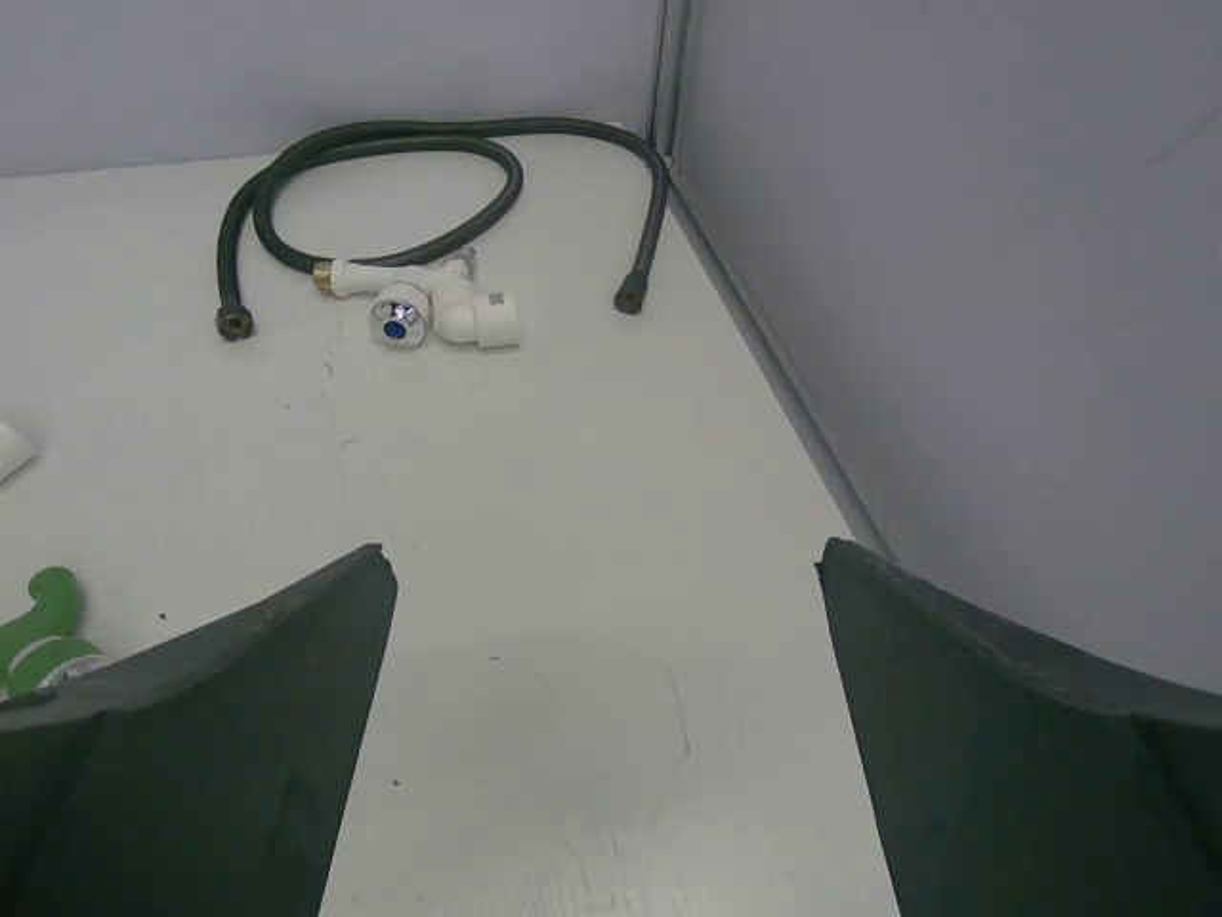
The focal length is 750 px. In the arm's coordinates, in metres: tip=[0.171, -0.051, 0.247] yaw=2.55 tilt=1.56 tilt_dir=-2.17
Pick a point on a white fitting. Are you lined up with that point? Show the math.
White fitting: at (14, 449)
Going straight down, the gripper lands at: (577, 836)
Offset right in the picture ≈ -0.333 m
Offset up in the picture ≈ 0.196 m
Picture right, in the arm's axes = (cos(yaw), sin(yaw)) = (cos(2.55), sin(2.55)) = (-0.830, 0.558)
Picture up, in the arm's axes = (-sin(yaw), cos(yaw)) = (-0.558, -0.830)
Move = offset right * picture right + offset up * picture up = -0.333 * (-0.830, 0.558) + 0.196 * (-0.558, -0.830) = (0.167, -0.348) m
Goal = tip + move = (0.171, -0.051) + (0.167, -0.348) = (0.338, -0.399) m
Distance to move = sqrt(0.167^2 + (-0.348)^2) = 0.386 m
Lined up (within 0.02 m)? 0.386 >= 0.02, so no
